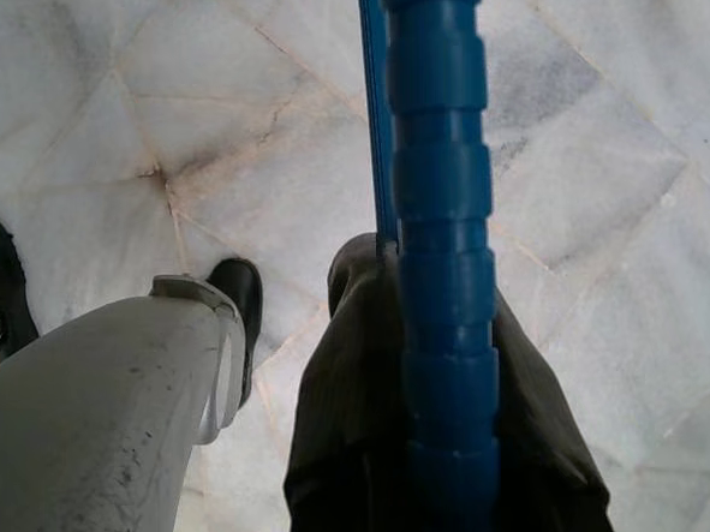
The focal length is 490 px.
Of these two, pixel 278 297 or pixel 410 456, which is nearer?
pixel 410 456

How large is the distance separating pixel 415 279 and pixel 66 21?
686mm

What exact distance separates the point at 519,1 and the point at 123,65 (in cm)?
51.3

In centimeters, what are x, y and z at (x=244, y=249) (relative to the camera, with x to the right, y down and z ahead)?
(-14.1, -2.2, 62.1)

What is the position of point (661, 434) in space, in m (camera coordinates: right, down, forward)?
(0.454, 0.249, 0.736)

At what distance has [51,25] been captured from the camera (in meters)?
0.568

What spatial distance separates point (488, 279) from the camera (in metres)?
0.061

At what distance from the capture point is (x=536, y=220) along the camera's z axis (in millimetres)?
670

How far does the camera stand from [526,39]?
0.640 m

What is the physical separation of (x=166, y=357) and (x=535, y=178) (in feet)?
1.947

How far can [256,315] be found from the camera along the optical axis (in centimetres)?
61.1

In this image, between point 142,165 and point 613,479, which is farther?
point 613,479

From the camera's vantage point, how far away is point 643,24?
65.8 cm

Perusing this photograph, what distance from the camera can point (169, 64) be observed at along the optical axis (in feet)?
1.924

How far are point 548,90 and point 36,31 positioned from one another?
64.7 centimetres

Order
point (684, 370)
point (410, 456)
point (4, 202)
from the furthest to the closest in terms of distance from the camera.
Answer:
point (684, 370)
point (4, 202)
point (410, 456)

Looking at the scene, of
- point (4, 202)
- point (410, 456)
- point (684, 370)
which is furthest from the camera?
point (684, 370)

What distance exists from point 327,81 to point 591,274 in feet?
1.478

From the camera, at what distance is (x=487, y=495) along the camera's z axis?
60 millimetres

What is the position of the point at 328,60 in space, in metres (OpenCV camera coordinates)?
(-0.033, -0.259, 0.606)

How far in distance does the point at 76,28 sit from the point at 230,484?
0.607m

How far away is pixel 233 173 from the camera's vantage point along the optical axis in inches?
23.98

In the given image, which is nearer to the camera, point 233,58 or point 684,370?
point 233,58
